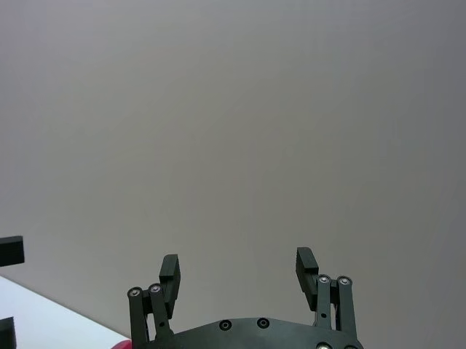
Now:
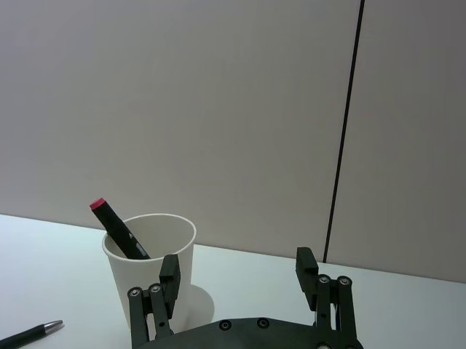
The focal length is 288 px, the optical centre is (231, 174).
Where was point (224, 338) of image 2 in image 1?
on the gripper
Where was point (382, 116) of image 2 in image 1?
out of view
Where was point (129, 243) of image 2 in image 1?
out of view
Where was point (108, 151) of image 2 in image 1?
[167, 236]
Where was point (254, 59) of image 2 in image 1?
[392, 140]
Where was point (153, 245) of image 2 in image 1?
out of view
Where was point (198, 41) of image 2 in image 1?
[309, 112]
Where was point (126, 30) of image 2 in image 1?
[218, 96]
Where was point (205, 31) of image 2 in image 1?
[321, 100]
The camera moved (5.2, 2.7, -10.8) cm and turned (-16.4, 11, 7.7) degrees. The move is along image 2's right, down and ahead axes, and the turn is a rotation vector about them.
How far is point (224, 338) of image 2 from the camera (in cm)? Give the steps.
Same point in image 1: it moves with the camera, so can't triangulate
Estimated depth ≈ 9.8 cm
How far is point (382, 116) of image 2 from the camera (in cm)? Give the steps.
Same point in image 1: out of view, so can't triangulate
Estimated depth ≈ 33.7 cm
